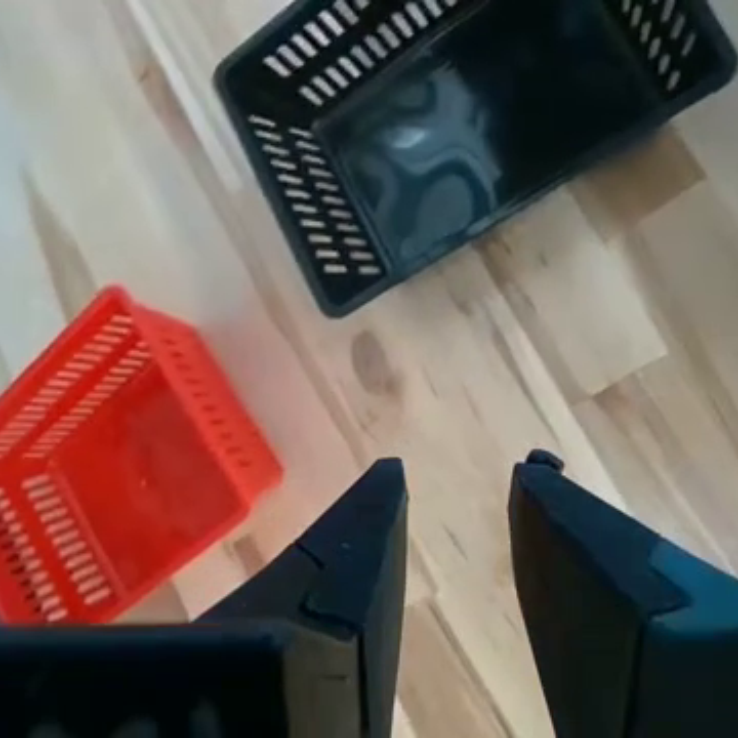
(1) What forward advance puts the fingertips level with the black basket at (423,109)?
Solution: around 8.1 inches
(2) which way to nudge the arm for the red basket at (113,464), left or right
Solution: left
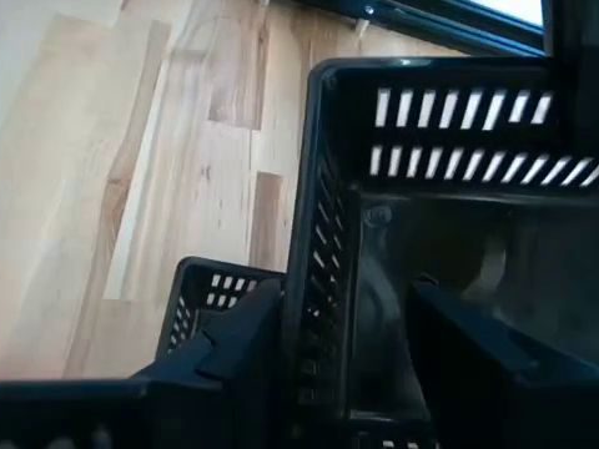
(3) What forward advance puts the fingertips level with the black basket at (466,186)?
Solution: around 2.4 inches
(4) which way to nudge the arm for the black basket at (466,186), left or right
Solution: right
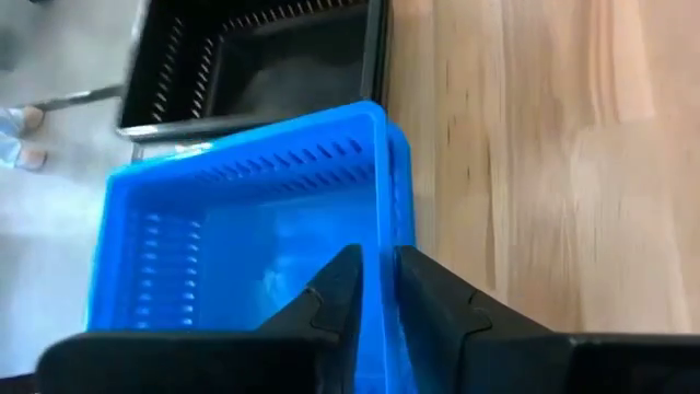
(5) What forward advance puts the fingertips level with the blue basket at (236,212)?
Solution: around 4.7 inches
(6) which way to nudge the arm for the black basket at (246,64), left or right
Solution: left
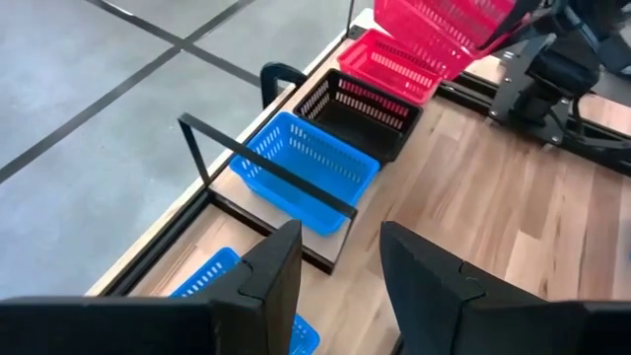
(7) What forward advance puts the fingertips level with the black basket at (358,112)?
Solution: around 16.9 inches
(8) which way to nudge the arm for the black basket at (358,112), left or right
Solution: right
